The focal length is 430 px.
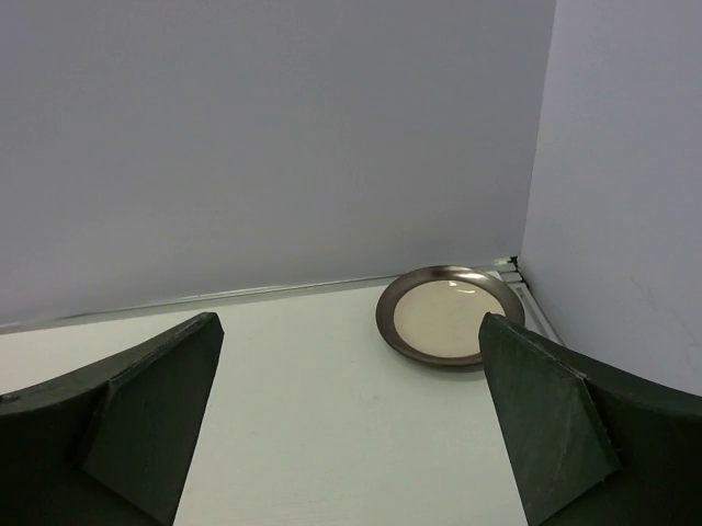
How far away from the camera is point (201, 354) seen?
131mm

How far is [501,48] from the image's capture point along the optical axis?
57.6cm

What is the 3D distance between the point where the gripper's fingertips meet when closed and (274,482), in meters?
0.44

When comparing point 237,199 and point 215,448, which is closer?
point 215,448

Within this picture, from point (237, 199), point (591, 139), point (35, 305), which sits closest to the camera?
point (591, 139)

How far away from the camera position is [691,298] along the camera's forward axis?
0.40 meters

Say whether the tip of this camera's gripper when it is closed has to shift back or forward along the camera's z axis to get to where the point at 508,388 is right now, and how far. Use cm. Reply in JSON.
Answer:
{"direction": "back", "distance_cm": 2.9}

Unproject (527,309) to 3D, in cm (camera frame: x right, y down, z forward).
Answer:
(29.5, 7.9, 70.5)

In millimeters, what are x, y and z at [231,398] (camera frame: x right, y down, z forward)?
(-164, 195, 613)

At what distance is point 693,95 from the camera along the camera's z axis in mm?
365

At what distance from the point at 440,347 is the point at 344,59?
42.9 centimetres

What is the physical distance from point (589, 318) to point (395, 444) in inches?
12.32

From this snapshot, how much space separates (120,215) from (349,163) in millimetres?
385

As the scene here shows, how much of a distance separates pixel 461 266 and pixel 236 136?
424 mm

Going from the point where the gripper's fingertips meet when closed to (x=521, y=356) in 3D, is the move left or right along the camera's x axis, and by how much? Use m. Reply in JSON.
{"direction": "right", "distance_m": 0.045}

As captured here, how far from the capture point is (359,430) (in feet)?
1.80

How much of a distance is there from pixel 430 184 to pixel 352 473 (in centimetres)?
44.2

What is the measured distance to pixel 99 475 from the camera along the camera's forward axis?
0.261 feet

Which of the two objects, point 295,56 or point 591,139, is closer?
point 591,139

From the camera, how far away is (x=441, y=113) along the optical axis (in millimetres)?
627

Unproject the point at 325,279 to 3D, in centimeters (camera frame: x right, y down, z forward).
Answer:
(-4.1, 3.5, 81.6)

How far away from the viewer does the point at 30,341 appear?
771 mm

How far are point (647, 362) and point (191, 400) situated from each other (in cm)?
52.0

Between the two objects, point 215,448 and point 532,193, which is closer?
point 215,448

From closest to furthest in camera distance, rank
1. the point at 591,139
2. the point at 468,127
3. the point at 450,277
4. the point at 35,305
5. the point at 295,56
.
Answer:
the point at 591,139
the point at 295,56
the point at 468,127
the point at 450,277
the point at 35,305

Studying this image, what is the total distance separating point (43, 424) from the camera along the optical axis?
6.5 cm

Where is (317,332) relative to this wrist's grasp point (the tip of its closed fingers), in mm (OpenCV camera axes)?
(-48, 94, 550)
